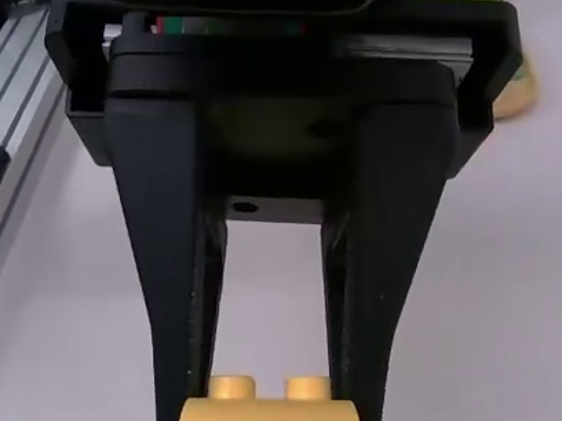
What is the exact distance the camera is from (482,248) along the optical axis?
0.381 metres

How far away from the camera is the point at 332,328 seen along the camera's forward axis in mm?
139

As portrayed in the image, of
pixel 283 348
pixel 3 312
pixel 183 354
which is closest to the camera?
pixel 183 354

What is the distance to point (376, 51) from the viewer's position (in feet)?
0.388

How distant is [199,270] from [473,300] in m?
0.288

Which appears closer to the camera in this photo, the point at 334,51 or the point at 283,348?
the point at 334,51

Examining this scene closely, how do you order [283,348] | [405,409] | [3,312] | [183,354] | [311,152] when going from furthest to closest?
1. [3,312]
2. [283,348]
3. [405,409]
4. [311,152]
5. [183,354]

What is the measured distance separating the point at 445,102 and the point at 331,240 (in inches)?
2.08

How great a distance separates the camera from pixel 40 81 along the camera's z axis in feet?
1.966

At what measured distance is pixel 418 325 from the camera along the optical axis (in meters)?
0.352

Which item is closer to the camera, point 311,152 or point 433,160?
point 433,160

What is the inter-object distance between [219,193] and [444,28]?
0.228 ft

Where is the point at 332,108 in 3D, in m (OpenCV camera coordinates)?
(0.011, -0.021, 0.114)

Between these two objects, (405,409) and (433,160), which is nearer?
(433,160)

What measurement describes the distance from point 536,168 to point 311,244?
0.590 ft

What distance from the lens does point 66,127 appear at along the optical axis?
590 millimetres

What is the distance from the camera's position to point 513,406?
305 mm

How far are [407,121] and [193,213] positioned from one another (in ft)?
0.151

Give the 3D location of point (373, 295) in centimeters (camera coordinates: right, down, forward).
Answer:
(1.9, 1.7, 10.8)

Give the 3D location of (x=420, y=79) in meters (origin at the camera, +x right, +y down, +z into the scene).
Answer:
(0.028, -0.026, 0.112)

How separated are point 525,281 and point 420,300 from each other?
0.069 meters

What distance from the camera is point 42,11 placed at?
0.713 metres

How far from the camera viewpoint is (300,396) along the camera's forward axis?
0.103m
